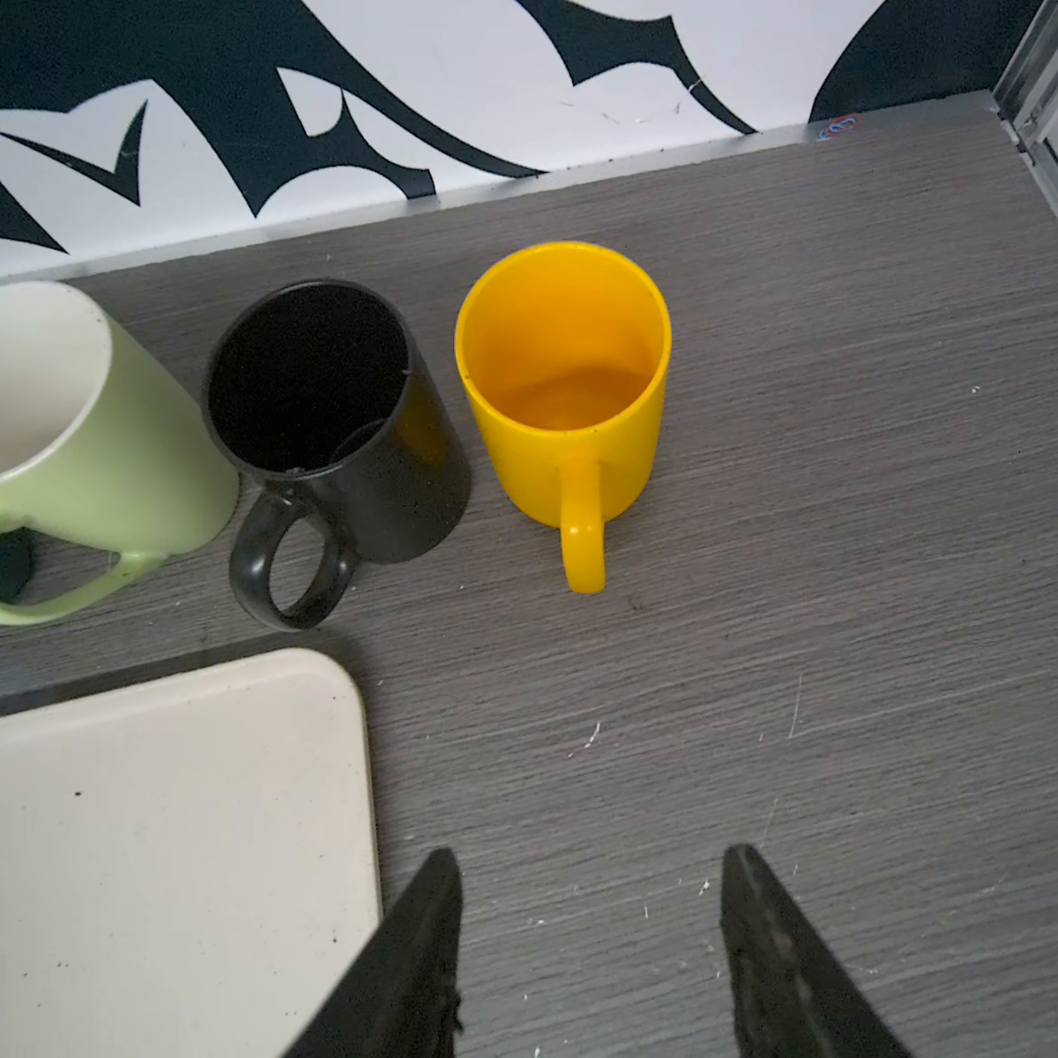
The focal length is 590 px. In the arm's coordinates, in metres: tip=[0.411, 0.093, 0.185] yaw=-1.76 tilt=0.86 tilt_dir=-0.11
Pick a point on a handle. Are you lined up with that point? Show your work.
Handle: at (273, 516)
Going straight down, the gripper lands at: (621, 821)
Offset right in the image: about -0.124 m
Offset up in the image: about 0.100 m
Image right, in the arm's axes = (cos(yaw), sin(yaw)) = (cos(-1.76), sin(-1.76)) = (-0.188, -0.982)
Image up, in the arm's axes = (-sin(yaw), cos(yaw)) = (0.982, -0.188)
Move = offset right * image right + offset up * image up = -0.124 * (-0.188, -0.982) + 0.100 * (0.982, -0.188) = (0.122, 0.103) m
Goal = tip + move = (0.411, 0.093) + (0.122, 0.103) = (0.533, 0.196) m
Distance to move = sqrt(0.122^2 + 0.103^2) = 0.160 m
Lined up (within 0.02 m)? 0.160 >= 0.02, so no
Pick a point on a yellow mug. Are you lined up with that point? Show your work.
Yellow mug: at (562, 339)
Going straight down, the gripper lands at: (621, 821)
Offset right in the image: about -0.022 m
Offset up in the image: about 0.192 m
Image right, in the arm's axes = (cos(yaw), sin(yaw)) = (cos(-1.76), sin(-1.76)) = (-0.188, -0.982)
Image up, in the arm's axes = (-sin(yaw), cos(yaw)) = (0.982, -0.188)
Move = offset right * image right + offset up * image up = -0.022 * (-0.188, -0.982) + 0.192 * (0.982, -0.188) = (0.193, -0.014) m
Goal = tip + move = (0.411, 0.093) + (0.193, -0.014) = (0.604, 0.079) m
Distance to move = sqrt(0.193^2 + (-0.014)^2) = 0.194 m
Lined up (within 0.02 m)? 0.194 >= 0.02, so no
